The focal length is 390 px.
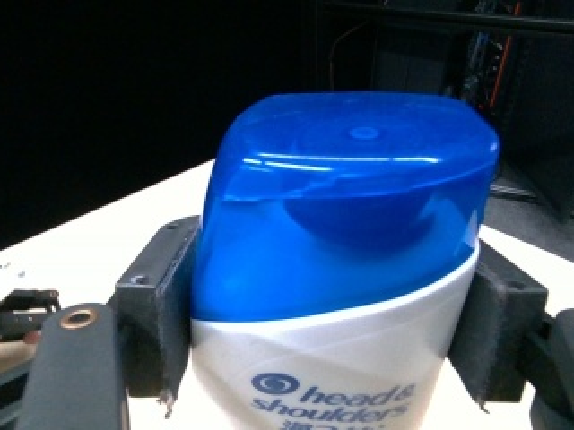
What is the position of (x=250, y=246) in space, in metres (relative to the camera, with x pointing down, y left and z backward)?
(0.005, 0.006, -0.065)

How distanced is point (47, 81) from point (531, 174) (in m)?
1.586

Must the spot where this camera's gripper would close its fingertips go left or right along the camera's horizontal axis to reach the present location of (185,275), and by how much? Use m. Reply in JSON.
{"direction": "left", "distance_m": 0.025}

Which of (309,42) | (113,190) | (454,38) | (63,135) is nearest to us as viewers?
(63,135)

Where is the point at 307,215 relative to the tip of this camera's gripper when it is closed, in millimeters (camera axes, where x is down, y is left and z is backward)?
(-6, 1, 52)

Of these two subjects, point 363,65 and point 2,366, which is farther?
point 363,65

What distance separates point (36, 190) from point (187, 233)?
0.950 meters

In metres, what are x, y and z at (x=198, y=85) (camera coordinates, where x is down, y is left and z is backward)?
(-0.358, 0.245, -1.062)

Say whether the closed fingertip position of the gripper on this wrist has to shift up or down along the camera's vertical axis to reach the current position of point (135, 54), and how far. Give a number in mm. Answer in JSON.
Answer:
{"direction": "up", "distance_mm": 389}

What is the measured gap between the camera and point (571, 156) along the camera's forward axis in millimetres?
1253

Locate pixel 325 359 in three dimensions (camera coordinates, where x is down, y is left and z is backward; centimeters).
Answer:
(2.6, -0.7, -6.9)

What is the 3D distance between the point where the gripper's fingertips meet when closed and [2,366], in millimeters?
371

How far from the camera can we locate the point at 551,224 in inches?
58.24

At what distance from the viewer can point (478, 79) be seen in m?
1.573

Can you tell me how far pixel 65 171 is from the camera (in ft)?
2.925

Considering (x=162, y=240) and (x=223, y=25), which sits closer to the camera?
(x=162, y=240)

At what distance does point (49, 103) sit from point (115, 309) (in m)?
0.926

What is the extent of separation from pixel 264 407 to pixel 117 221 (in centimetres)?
49.8

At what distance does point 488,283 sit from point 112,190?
1046 mm

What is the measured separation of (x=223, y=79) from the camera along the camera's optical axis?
111.7 cm

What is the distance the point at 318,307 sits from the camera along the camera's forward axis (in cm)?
6.6

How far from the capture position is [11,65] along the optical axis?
29.35 inches

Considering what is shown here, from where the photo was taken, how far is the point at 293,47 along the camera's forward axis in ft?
4.142

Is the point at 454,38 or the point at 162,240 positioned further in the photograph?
the point at 454,38

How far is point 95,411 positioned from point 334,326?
0.123 ft

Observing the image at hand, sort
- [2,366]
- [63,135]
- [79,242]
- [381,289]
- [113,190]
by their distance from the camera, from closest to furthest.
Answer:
[381,289], [2,366], [79,242], [63,135], [113,190]

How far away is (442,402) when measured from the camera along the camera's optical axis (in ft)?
1.000
